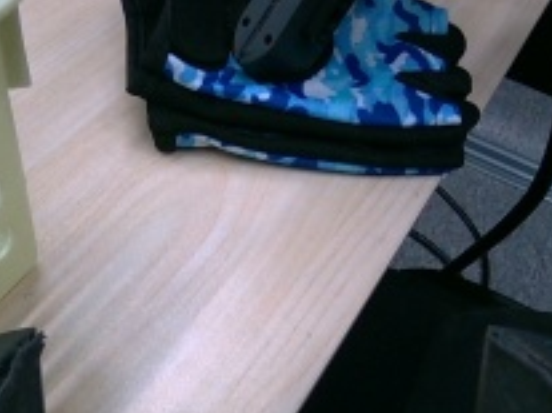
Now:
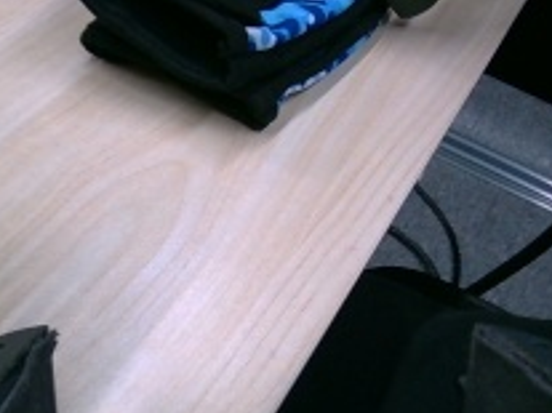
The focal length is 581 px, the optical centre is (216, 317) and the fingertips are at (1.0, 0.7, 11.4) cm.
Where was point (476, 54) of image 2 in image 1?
[490, 67]
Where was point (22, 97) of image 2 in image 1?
[77, 107]
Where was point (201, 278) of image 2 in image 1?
[242, 267]
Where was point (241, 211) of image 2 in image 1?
[278, 207]
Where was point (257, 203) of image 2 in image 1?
[292, 199]
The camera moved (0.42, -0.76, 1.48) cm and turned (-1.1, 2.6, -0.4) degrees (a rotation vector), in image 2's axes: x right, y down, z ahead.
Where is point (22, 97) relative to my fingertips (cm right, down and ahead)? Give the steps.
In image 1: (77, 107)
Lens distortion: small
With the camera's turn undone = (77, 107) rotated by (1.1, -2.6, 0.4) degrees = (49, 91)
Disparity in x = 49 − 22 = 27 px
Pixels from centre = 49 − 216 = -167 px
Depth = (focal length × move right − pixels from centre × move ahead) / disparity = (581 × 0.42 − (-167) × 1.48) / 27 = (244.02 − (-247.16)) / 27 = 491.18 / 27 = 18.2 cm
Right of the camera = (x − centre x) × depth / focal length = (22 − 216) × 18.2 / 581 = -6.1 cm
Down from the camera = (y − centre y) × depth / focal length = (97 − 317) × 18.2 / 581 = -6.9 cm
From the fingertips = (right, down, depth) − fingertips = (-6.1, -6.9, 18.2) − (1.0, 0.7, 11.4) = (-7.1, -7.6, 6.8) cm
Would closing now pinch that exact spot? no
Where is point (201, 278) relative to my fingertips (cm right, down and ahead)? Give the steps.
In image 1: (242, 267)
Lens distortion: small
With the camera's turn undone = (242, 267) rotated by (1.1, -2.6, 0.4) degrees = (216, 256)
Disparity in y = 256 − 278 = -22 px
Pixels from centre = 256 − 317 = -61 px
Depth = (focal length × move down − pixels from centre × move ahead) / disparity = (581 × (-0.76) − (-61) × 1.48) / (-22) = (-441.56 − (-90.28)) / (-22) = -351.28 / (-22) = 16.0 cm
Right of the camera = (x − centre x) × depth / focal length = (201 − 216) × 16.0 / 581 = -0.4 cm
Down from the camera = (y − centre y) × depth / focal length = (278 − 317) × 16.0 / 581 = -1.1 cm
From the fingertips = (right, down, depth) − fingertips = (-0.4, -1.1, 16.0) − (1.0, 0.7, 11.4) = (-1.4, -1.8, 4.6) cm
Would closing now pinch that exact spot? no
